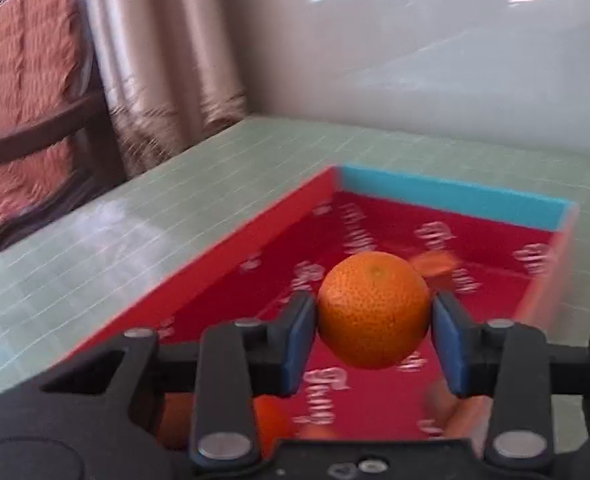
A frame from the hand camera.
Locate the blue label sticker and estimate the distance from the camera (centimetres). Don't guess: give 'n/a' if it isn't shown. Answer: n/a
Roughly how far is point (566, 208) from point (214, 263) in the actual scene, in centimetres? Answer: In the real scene, point (566, 208) and point (214, 263) are separated by 18.9 cm, point to point.
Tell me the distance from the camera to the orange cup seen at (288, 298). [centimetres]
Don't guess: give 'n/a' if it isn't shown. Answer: n/a
Find the red box. Give the pixel, then the depth in centimetres. Don't guess: give 'n/a' if it isn't shown. Answer: (425, 190), 29.3 cm
Distance of point (291, 346) relative to point (278, 93), in centimetres? Answer: The Euclidean distance from point (278, 93) to point (291, 346) measures 61.2 cm.
